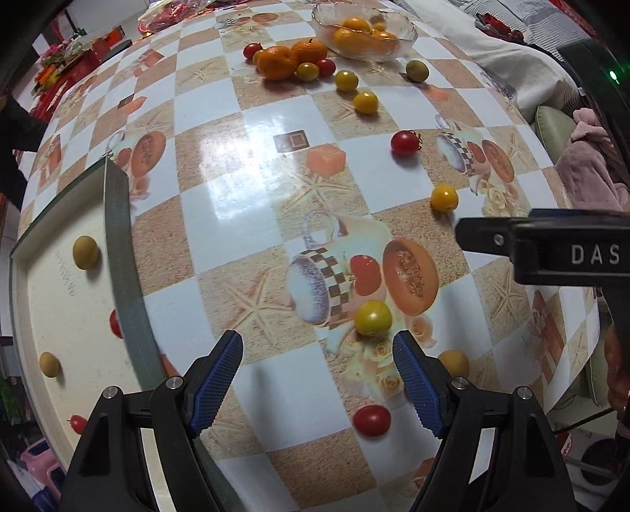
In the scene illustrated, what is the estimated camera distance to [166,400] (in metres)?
0.06

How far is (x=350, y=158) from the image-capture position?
168mm

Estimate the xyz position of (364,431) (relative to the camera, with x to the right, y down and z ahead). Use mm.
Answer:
(29, 99, 123)

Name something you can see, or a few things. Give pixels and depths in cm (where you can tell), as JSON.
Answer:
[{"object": "glossy counter", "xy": [232, 189], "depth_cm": 15.8}, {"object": "tray", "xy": [47, 299]}, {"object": "tan fruit", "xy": [454, 363], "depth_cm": 12.6}, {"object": "red tomato", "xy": [115, 324], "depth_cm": 11.6}]

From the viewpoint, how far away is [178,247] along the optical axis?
14.9cm

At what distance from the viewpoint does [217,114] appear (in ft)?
0.56

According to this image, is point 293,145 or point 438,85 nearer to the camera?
point 293,145

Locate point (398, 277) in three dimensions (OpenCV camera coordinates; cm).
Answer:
(5.4, 0.6, 15.5)

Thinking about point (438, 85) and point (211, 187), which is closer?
point (211, 187)

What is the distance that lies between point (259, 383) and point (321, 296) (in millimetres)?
68

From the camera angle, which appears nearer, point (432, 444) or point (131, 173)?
point (432, 444)

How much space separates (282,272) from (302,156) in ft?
0.28

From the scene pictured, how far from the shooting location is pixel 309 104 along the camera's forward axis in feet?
0.58

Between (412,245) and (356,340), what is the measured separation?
7.5cm

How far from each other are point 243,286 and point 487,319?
0.595ft

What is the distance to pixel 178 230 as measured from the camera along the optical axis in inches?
5.93

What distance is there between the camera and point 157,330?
0.14 metres

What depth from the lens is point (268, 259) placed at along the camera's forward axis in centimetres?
15.1
